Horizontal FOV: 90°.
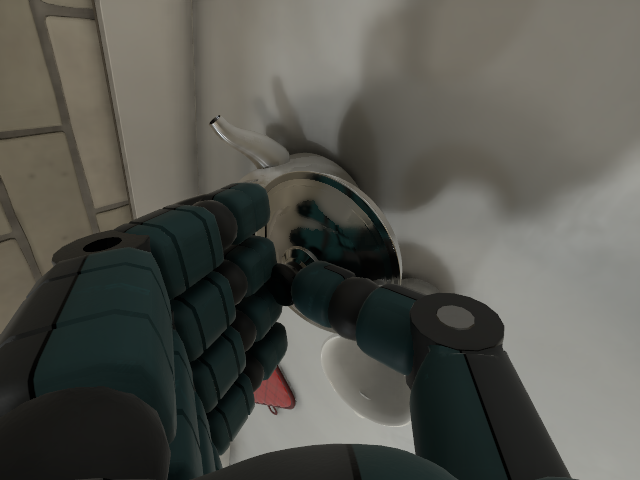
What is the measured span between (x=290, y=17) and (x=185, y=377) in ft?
1.054

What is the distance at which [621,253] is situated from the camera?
0.711ft

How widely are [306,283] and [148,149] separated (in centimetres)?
35.6

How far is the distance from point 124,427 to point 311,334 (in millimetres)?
435

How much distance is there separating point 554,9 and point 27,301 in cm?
28.3

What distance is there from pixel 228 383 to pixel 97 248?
0.076m

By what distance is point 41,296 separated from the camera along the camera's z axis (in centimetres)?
6.6

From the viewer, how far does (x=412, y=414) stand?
96 millimetres

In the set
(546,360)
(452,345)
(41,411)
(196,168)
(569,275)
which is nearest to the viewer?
(41,411)

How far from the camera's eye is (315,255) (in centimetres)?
17.2

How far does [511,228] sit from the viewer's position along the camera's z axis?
9.91 inches

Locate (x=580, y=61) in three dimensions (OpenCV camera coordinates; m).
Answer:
(0.159, -0.109, 0.194)

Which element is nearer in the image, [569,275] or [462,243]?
[569,275]

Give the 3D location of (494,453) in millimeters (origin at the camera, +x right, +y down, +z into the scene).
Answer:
(39, 47, 71)

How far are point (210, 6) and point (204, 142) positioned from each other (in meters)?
0.159

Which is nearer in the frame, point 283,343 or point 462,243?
point 283,343

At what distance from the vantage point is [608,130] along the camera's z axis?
0.198m

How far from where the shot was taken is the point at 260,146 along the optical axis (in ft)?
0.944

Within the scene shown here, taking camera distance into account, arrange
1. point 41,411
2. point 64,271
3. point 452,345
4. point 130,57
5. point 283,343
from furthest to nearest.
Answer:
point 130,57 > point 283,343 > point 452,345 > point 64,271 > point 41,411

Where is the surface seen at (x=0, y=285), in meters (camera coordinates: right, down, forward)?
(-0.357, 0.051, 0.354)

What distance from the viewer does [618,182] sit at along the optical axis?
0.204m

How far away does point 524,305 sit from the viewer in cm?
26.8

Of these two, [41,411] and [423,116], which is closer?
[41,411]
